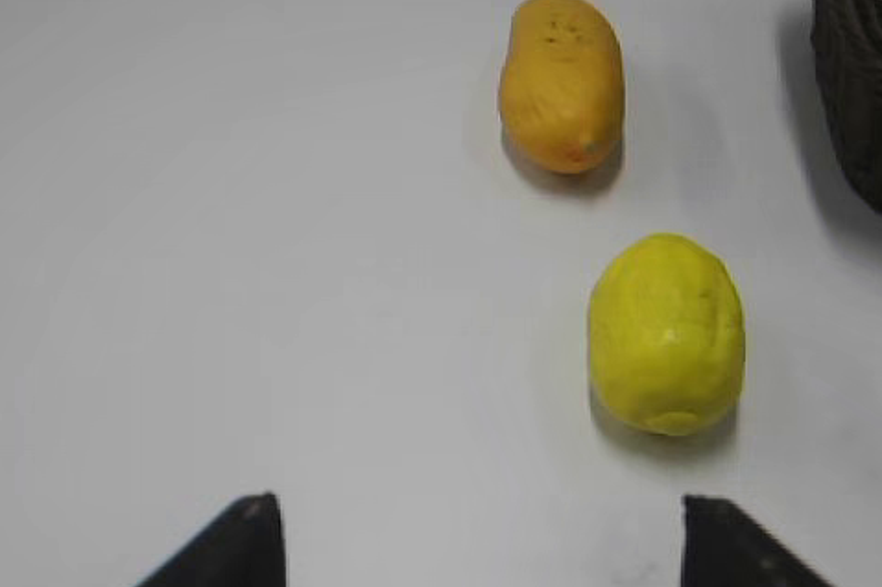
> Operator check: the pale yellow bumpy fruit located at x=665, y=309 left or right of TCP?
Right
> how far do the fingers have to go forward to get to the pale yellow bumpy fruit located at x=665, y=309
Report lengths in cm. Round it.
19 cm
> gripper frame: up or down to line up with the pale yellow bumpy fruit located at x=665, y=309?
Down
